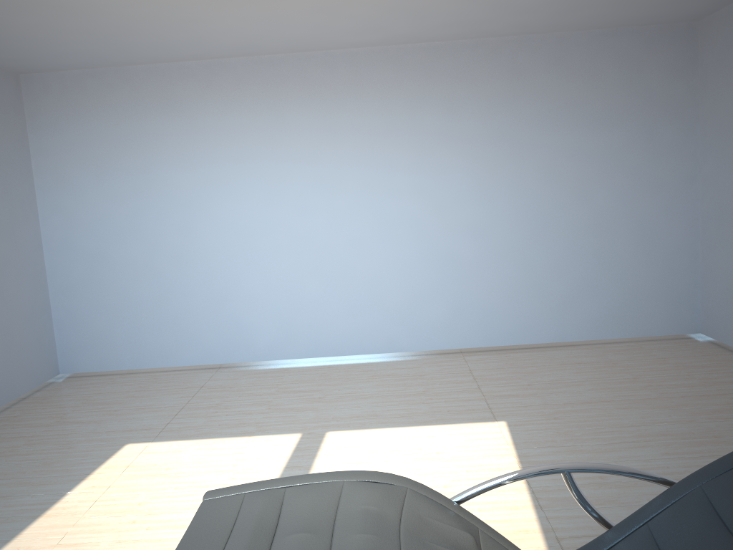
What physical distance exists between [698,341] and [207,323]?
4.70 metres

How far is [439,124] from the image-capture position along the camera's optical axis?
5.94m

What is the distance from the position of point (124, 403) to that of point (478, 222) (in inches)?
139

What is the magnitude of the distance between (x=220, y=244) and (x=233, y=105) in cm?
132

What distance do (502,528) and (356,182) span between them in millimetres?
3752

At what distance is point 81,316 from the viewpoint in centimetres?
623

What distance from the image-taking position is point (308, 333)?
20.4 ft

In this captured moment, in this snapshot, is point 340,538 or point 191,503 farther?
point 191,503

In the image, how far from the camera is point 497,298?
613cm

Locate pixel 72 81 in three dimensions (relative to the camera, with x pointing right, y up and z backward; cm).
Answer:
(-276, 181, -596)

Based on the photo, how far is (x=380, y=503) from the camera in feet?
6.10

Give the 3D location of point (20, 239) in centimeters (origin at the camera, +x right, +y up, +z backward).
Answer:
(-315, 32, -579)

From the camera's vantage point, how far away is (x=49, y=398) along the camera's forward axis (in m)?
5.63

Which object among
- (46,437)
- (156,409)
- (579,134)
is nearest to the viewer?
(46,437)

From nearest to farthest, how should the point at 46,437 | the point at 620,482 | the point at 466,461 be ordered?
the point at 620,482
the point at 466,461
the point at 46,437

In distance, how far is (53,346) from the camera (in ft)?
20.4

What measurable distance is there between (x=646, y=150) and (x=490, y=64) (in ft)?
5.46

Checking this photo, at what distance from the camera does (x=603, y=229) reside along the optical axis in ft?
19.8

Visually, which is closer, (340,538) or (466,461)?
(340,538)

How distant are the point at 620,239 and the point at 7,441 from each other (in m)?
5.44

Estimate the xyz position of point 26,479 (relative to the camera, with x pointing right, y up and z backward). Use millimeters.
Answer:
(-2090, -1257, -3906)

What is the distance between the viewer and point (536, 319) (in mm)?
6144

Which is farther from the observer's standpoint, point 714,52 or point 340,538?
point 714,52
